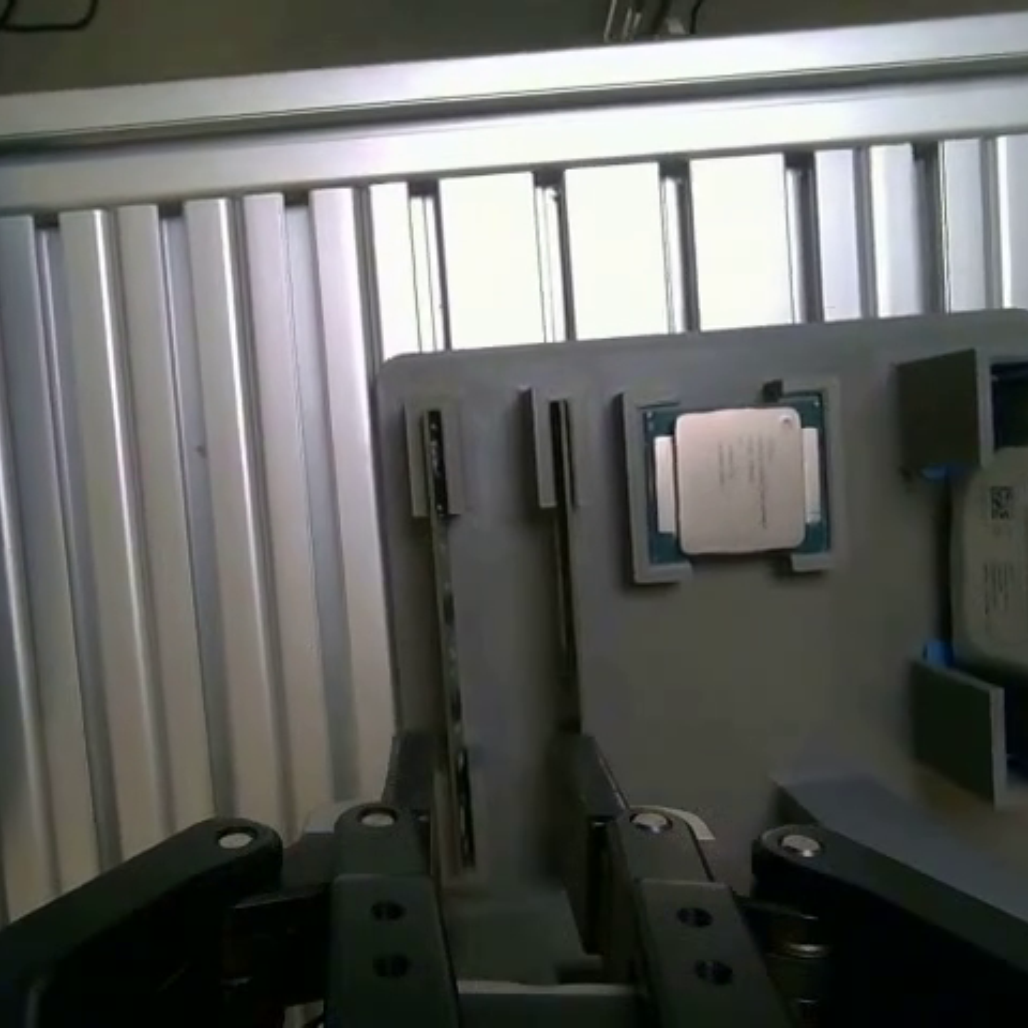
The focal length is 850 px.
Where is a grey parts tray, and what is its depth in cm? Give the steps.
Pixel: (716, 675)
Edge pixels: (392, 629), (943, 591)
Size in pixels = sqrt((943 - 392)**2 + (629 - 591)**2) = 552 px
Real size ~ 17.4 cm
Depth = focal length * real size / size in pixels = 850 * 17.4 / 552 = 26.8 cm
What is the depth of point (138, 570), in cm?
27.6
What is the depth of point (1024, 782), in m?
0.228
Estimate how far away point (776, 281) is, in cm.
26.7
